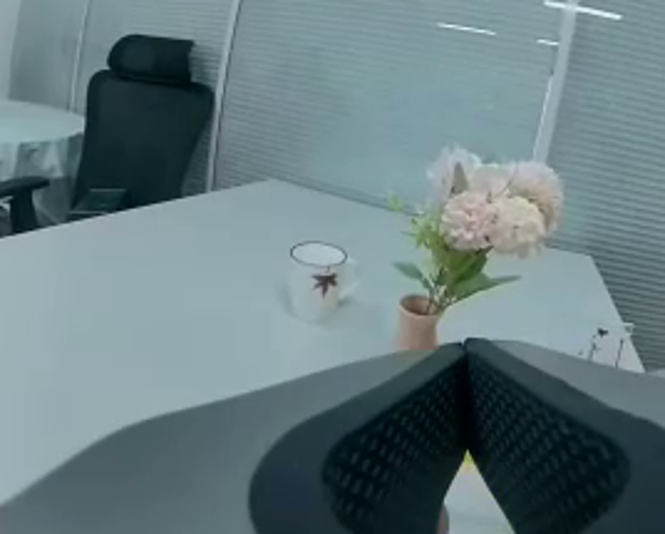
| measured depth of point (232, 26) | 1.19 m |
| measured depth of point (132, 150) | 1.36 m |
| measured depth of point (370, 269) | 0.74 m |
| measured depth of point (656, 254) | 0.80 m |
